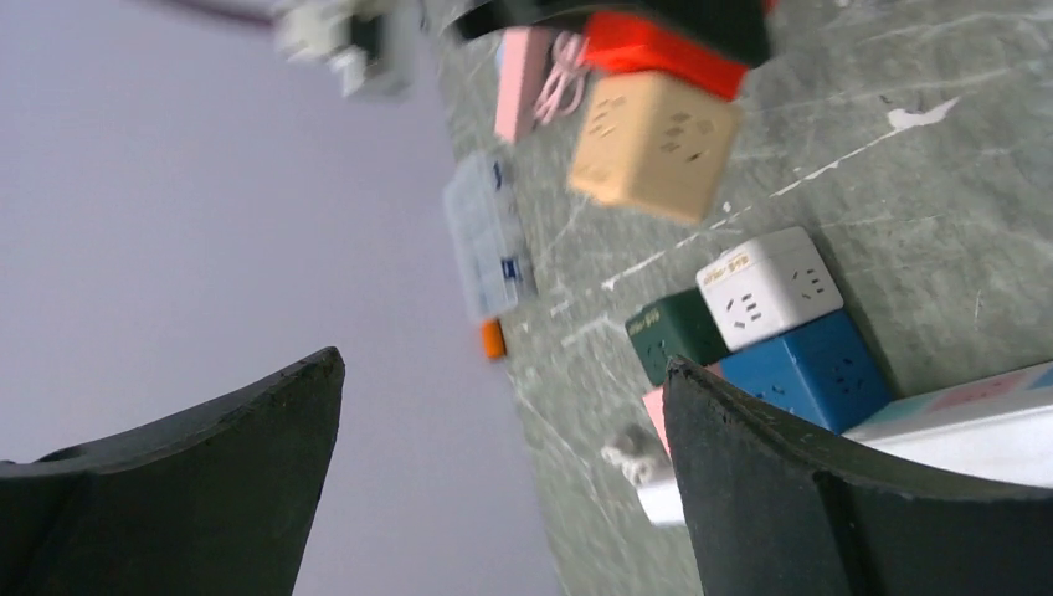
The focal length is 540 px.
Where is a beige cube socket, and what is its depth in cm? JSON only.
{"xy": [659, 129], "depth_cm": 23.2}
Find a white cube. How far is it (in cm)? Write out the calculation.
Location: (769, 291)
Endpoints: (710, 312), (822, 261)
Size in the image = sqrt((822 - 710)^2 + (312 - 261)^2) = 123 px
Real size ≈ 7.3 cm
Distance from the camera = focal length * real size / size in the image = 540 * 7.3 / 123 = 32.0 cm
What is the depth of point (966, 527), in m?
0.048
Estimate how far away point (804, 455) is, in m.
0.081
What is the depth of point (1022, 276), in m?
0.254
